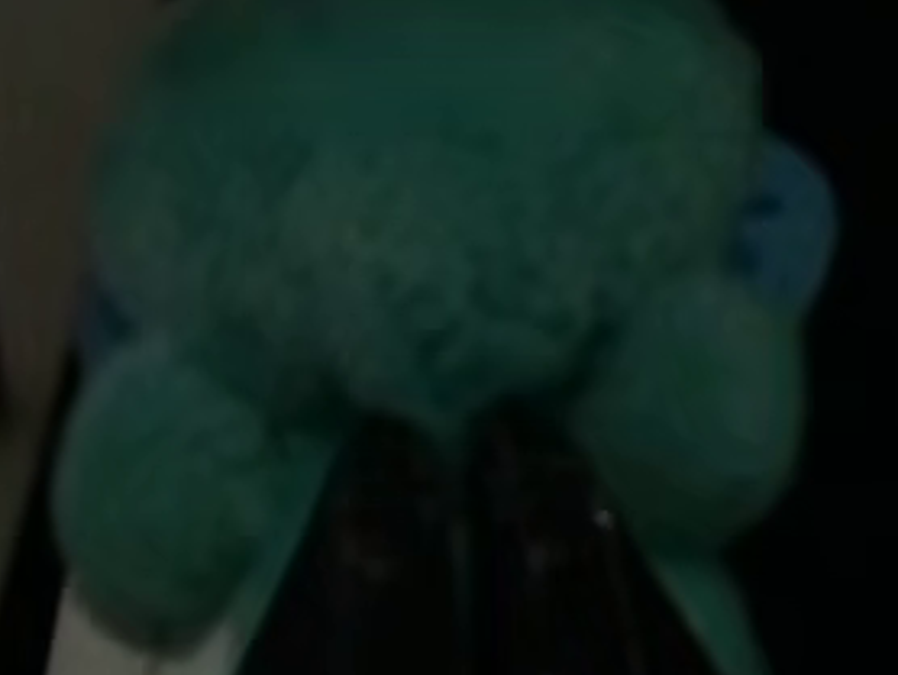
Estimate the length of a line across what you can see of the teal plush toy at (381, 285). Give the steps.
Real size ≈ 6.7 cm
Opposite edges: (95, 247), (796, 340)
Size in the image = √((796 − 95)² + (340 − 247)²) = 707 px
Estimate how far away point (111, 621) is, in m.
0.13
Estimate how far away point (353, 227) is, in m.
0.11
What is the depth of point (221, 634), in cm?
12.7
